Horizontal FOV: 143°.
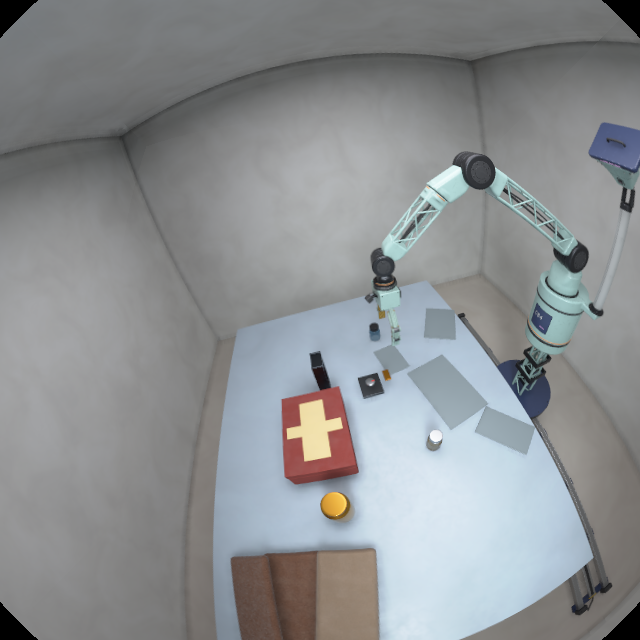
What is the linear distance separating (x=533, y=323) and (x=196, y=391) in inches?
103.81

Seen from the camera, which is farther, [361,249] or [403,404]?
[361,249]

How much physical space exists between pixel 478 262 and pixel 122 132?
13.308ft

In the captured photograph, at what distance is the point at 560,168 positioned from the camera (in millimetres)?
1081

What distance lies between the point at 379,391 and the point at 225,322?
7.189 ft

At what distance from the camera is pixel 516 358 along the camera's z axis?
1.772m

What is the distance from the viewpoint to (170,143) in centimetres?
159.6

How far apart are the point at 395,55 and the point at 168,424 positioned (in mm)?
3610

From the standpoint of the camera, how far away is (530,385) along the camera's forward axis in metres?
1.307

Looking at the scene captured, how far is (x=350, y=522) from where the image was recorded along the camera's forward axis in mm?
710

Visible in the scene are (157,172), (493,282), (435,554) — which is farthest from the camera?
(493,282)

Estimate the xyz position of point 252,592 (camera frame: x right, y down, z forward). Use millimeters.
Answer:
(-227, 915, 490)

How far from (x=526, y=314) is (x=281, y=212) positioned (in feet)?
8.731

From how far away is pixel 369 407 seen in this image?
1080 millimetres

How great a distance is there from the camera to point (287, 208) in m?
2.151

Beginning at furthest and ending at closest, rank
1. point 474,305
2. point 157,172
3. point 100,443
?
1. point 474,305
2. point 157,172
3. point 100,443

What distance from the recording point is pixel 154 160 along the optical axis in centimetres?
165.1

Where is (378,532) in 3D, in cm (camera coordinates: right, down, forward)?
(20.2, 73.2, 65.7)

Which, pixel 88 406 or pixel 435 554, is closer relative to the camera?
pixel 435 554

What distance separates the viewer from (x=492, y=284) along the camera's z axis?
259.0cm

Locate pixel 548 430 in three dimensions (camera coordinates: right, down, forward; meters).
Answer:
(1.656, 0.801, 1.215)

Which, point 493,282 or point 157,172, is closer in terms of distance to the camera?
point 157,172

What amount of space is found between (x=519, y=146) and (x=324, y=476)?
2.768m
